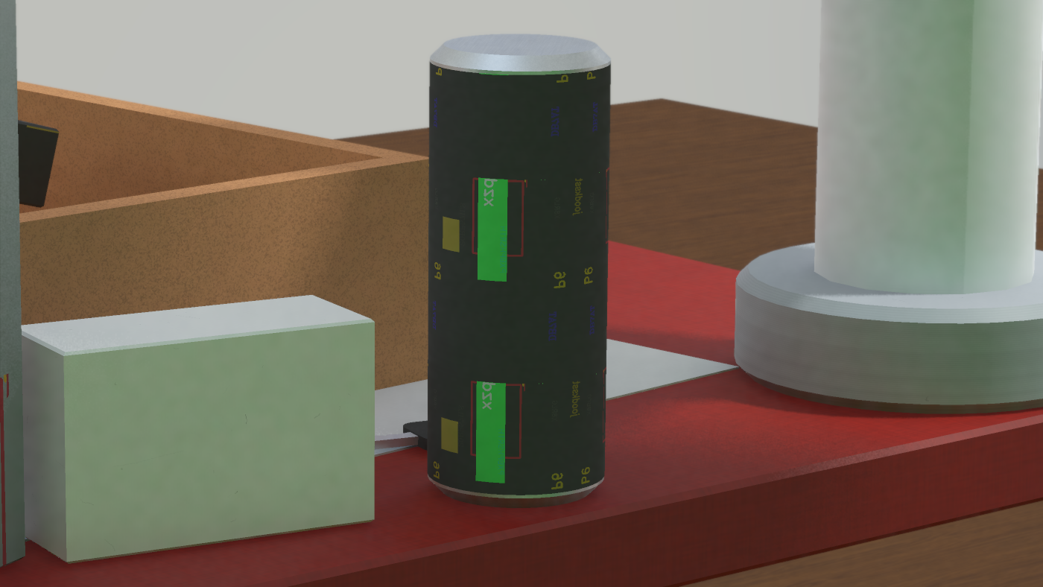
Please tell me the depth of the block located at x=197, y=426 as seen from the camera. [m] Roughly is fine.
1.06

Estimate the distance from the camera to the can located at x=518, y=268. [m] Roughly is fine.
1.09

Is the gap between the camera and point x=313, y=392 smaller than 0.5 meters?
No

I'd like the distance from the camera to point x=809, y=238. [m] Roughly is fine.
6.09

